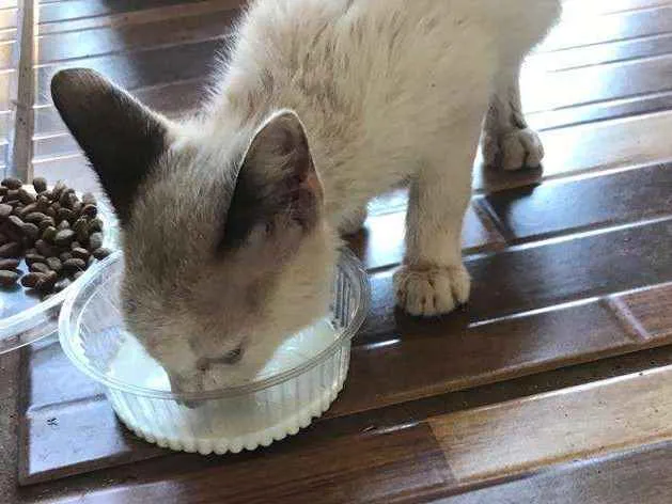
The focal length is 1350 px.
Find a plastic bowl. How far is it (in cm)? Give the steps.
Location: (211, 406)
Opposite edges: (72, 361), (343, 382)
Size in pixels = √((343 − 72)² + (382 − 361)²) = 272 px
Physical size ≈ 10.5 cm
Distance = focal length × physical size ÷ size in pixels = 1350 × 10.5 ÷ 272 = 52.1 cm
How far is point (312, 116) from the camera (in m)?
0.507
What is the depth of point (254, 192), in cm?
43.9
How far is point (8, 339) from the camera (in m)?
0.585
